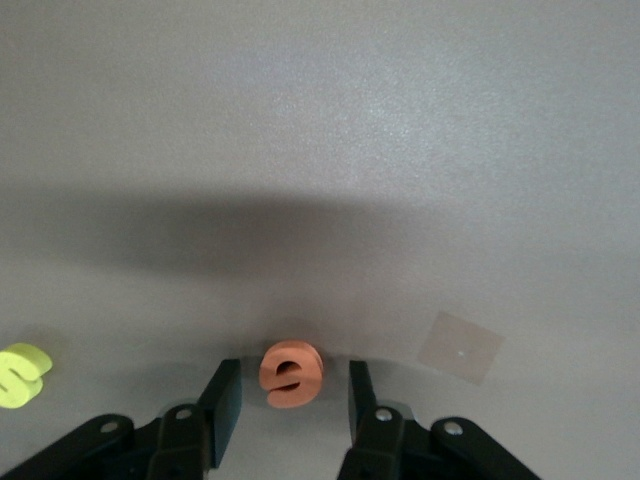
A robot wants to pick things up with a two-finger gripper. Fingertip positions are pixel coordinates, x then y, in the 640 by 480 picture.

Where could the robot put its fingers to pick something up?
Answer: [[236, 360], [349, 380]]

